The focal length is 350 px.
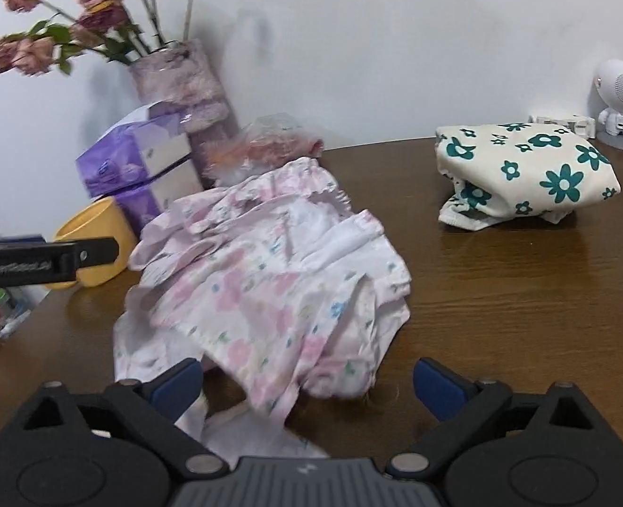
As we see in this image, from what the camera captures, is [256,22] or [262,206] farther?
[256,22]

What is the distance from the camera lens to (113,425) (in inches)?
2.70

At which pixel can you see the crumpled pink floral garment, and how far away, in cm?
(272, 282), 18.9 cm

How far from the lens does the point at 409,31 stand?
42.8cm

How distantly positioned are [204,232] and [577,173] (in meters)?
0.32

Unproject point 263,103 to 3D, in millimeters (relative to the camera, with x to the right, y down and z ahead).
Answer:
(-79, -254, 553)

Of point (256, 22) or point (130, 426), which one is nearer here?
point (130, 426)

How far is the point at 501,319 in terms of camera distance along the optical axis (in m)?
0.19

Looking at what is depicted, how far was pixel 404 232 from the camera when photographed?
29.6 cm

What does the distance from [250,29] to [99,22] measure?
9.53 inches

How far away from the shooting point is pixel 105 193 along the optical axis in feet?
1.39

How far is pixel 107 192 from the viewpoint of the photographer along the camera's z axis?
0.42m

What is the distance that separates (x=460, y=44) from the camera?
0.41 m

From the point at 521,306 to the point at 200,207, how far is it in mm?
290

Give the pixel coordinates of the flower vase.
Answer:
(178, 80)

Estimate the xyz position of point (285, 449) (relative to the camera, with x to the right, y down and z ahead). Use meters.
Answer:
(-0.013, 0.097, 0.155)

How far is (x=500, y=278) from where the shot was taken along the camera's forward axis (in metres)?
0.22

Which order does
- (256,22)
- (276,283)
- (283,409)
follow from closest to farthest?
(283,409) < (276,283) < (256,22)

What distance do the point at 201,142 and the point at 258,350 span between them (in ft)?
1.38
